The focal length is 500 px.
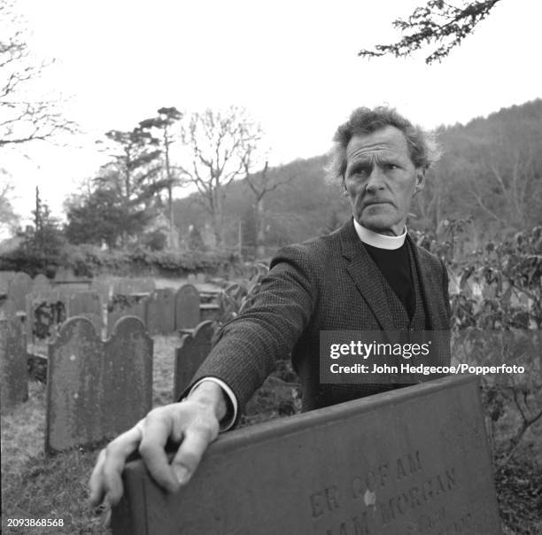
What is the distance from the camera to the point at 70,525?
2.94m

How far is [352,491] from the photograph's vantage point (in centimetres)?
105

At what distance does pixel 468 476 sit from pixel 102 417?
377cm

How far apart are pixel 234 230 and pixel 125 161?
12.4 metres

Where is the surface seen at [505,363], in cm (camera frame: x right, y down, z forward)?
(154, 63, 330)

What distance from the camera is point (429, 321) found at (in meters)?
1.59

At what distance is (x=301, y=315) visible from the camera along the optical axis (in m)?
1.33

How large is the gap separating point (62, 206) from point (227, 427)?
28642 mm

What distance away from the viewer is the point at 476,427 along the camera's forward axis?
1.39 m

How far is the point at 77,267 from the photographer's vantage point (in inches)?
868

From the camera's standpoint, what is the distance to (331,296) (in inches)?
57.1

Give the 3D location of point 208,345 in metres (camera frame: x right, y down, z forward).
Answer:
(-0.61, 0.76, 4.88)

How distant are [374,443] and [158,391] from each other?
17.5 ft

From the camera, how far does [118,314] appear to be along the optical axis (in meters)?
8.74

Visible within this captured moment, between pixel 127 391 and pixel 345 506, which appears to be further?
pixel 127 391

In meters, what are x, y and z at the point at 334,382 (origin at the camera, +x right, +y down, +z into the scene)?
(0.18, 0.33, 1.45)

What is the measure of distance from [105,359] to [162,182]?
26995mm

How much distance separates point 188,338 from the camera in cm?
484

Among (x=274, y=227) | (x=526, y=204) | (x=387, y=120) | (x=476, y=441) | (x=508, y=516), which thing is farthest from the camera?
(x=274, y=227)

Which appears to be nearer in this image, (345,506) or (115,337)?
(345,506)

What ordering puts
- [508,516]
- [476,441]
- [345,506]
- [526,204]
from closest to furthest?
[345,506] < [476,441] < [508,516] < [526,204]

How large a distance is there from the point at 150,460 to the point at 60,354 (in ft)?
12.2
